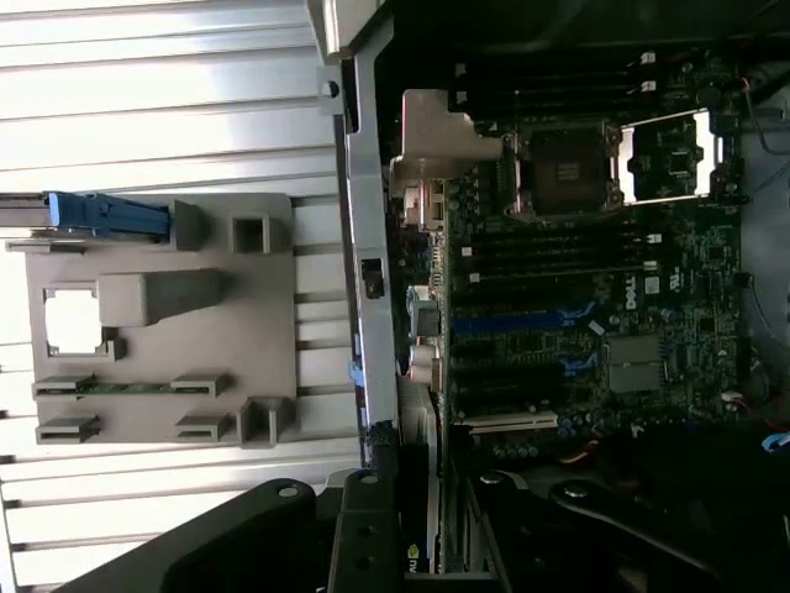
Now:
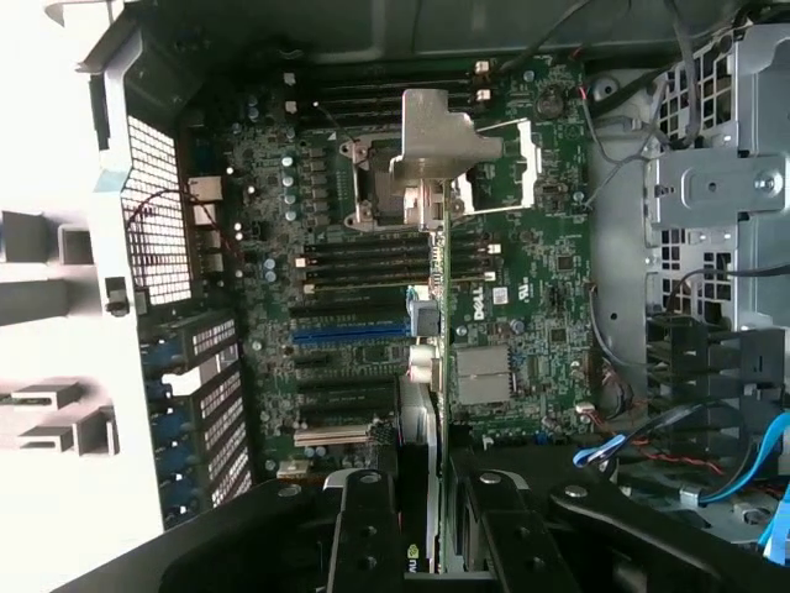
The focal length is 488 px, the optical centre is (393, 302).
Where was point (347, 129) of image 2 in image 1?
[508, 119]
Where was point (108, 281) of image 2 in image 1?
[364, 262]
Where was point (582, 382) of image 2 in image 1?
[728, 371]
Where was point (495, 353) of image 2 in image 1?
[646, 342]
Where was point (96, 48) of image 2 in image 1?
[359, 33]
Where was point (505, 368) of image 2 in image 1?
[657, 357]
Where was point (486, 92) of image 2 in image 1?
[652, 83]
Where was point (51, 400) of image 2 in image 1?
[208, 390]
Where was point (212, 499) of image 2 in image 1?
hidden
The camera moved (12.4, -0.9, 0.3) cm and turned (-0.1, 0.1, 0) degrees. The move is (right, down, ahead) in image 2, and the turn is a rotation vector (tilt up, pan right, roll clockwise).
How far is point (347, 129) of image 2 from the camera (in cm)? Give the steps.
Match in image 1: (508, 119)
Lens distortion: small
Corrected for the turn = (508, 119) rotated by (0.1, -0.1, 0) degrees = (507, 118)
Disparity in x = 507 − 347 = 160 px
Pixels from centre = 507 − 393 = 114 px
Depth = (focal length × move right − pixels from centre × move ahead) / disparity = (488 × 12.4 − 114 × 0.3) / 160 = (6051.2 − 34.2) / 160 = 6017 / 160 = 37.6 cm
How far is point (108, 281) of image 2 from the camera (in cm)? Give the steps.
Match in image 1: (364, 262)
Lens distortion: small
Corrected for the turn = (364, 262) rotated by (0.1, -0.1, 0) degrees = (363, 261)
Disparity in x = 363 − 108 = 255 px
Pixels from centre = 363 − 393 = -30 px
Depth = (focal length × move right − pixels from centre × move ahead) / disparity = (488 × 12.4 − (-30) × 0.3) / 255 = (6051.2 − (-9)) / 255 = 6060.2 / 255 = 23.8 cm
